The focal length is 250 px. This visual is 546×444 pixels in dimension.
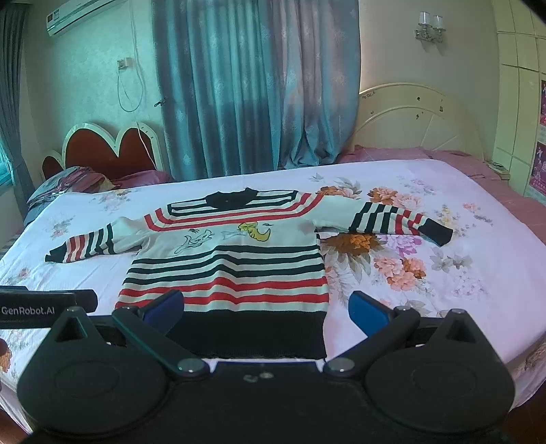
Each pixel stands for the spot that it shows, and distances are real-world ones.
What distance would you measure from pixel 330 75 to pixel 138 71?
147.5 cm

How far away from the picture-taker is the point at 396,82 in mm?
1609

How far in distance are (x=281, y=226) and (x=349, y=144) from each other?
1573mm

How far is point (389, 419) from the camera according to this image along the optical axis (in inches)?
1.45

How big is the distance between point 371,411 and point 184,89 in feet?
6.48

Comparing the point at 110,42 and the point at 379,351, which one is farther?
the point at 110,42

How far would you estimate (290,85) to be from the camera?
1.56 meters

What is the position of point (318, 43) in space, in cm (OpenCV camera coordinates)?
(35.6, -135.7, 143.1)

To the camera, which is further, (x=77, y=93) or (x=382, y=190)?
(x=77, y=93)

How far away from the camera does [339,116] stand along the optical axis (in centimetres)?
168.9

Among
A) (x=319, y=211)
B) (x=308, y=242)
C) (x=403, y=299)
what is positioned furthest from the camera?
(x=319, y=211)

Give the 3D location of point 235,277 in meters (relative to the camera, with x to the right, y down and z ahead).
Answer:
(-0.062, 0.084, 0.472)

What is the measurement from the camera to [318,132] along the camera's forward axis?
1.72 meters

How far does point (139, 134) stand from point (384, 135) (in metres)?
1.99

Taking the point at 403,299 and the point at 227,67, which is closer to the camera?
the point at 403,299

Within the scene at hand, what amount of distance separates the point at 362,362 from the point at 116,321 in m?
0.08

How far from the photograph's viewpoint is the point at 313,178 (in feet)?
2.75

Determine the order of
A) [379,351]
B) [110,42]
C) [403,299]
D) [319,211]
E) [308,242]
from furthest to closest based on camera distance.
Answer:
[110,42] → [319,211] → [308,242] → [403,299] → [379,351]

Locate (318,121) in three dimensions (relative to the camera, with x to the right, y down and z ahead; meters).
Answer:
(0.364, -0.810, 1.706)

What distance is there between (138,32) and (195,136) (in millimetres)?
1057

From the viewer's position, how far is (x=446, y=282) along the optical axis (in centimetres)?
39.9

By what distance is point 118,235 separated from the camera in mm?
613

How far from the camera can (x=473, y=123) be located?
1748 mm
